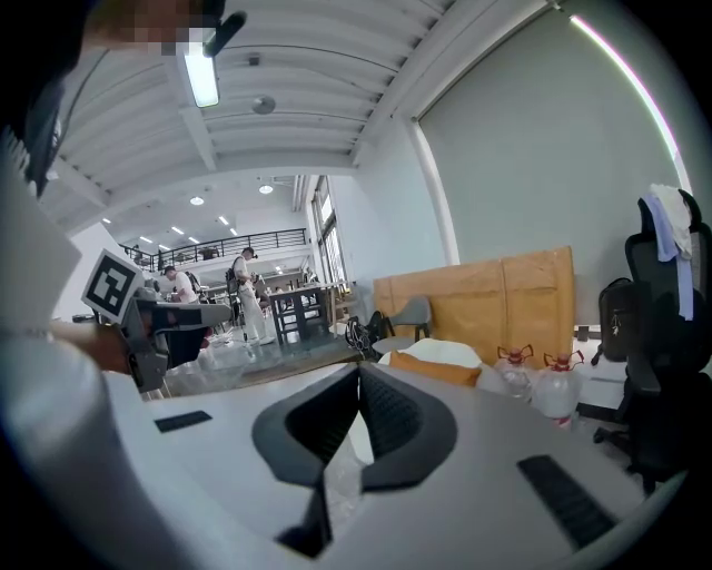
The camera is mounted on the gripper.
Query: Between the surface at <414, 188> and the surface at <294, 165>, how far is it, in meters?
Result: 1.590 meters
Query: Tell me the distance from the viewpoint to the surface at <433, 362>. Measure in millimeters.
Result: 807 millimeters
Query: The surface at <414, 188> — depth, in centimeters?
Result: 140.2 centimeters
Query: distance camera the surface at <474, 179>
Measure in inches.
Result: 40.8 inches
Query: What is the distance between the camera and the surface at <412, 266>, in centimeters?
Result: 164.1 centimeters
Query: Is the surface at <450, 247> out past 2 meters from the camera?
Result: no
